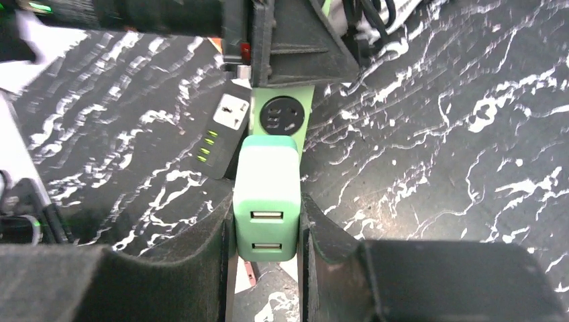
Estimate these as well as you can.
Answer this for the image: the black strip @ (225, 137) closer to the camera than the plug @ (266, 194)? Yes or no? No.
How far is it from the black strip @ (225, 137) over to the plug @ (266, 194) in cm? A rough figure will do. 23 cm.
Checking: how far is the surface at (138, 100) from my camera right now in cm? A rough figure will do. 45 cm.
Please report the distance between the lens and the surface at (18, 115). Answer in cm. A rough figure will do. 52 cm.
